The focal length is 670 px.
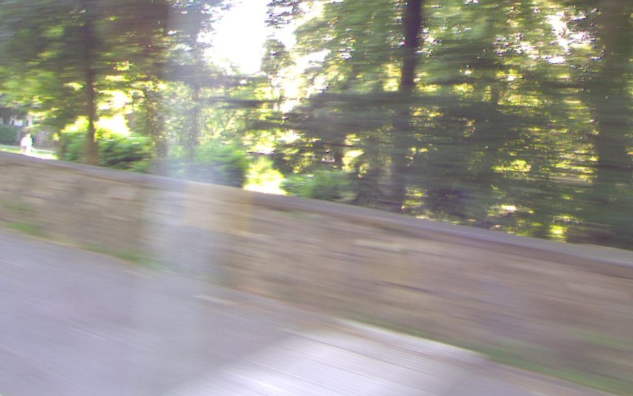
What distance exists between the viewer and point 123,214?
686 cm

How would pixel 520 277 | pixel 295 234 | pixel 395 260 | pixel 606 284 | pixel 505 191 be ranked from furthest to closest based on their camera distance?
pixel 505 191, pixel 295 234, pixel 395 260, pixel 520 277, pixel 606 284

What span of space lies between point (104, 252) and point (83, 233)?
41cm

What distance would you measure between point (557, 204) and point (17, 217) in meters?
5.97

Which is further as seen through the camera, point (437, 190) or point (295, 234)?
point (437, 190)

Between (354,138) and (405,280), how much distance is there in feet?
12.2

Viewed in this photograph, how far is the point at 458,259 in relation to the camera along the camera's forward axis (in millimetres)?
4751

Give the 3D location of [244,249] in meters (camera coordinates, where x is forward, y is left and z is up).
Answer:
(5.88, 0.61, -0.43)

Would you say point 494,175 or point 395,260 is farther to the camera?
point 494,175

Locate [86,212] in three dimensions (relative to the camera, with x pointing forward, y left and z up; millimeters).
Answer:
(7194, 2391, -143)

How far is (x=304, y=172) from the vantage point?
8804 mm

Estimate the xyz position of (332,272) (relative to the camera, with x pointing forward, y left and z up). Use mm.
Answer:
(5327, -136, -564)

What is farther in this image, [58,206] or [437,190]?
[58,206]

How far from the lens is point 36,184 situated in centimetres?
775

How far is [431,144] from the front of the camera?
7.28 m

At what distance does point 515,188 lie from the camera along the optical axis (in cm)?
645

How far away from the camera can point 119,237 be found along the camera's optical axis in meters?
6.88

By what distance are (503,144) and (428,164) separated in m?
0.88

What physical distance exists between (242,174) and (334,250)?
55.9 feet

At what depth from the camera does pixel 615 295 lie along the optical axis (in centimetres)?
412

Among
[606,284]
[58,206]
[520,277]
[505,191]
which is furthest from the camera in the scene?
[58,206]

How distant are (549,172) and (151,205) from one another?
4079mm

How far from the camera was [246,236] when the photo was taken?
5893 millimetres
